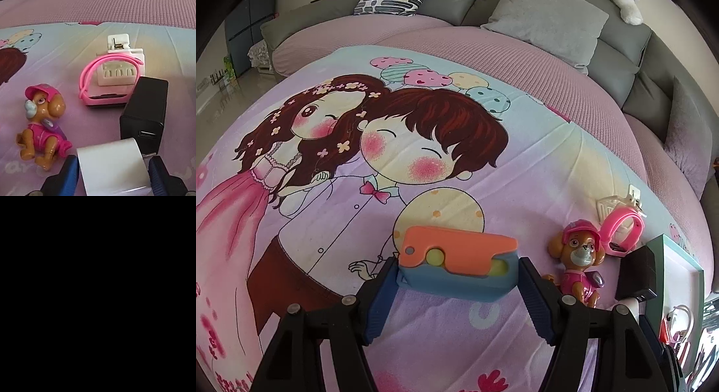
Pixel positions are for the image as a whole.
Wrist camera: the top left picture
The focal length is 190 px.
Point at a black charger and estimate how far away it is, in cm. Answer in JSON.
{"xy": [147, 105], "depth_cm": 13.3}
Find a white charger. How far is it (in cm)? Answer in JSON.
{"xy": [113, 174], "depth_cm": 11.0}
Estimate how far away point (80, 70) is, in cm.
22.5
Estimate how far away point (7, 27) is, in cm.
43.2
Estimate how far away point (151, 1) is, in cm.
39.1
